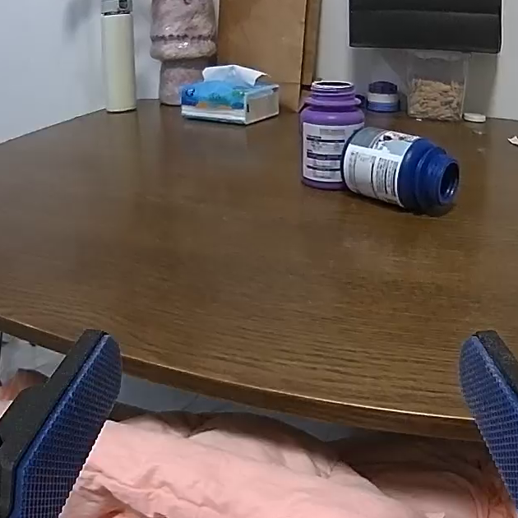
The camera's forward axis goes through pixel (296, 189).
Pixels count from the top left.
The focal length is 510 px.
Question: What are the coordinates, in cm, of the purple jar in a camera-centered frame with axes x right, y down, z forward?
Answer: (3.8, -7.3, 46.7)

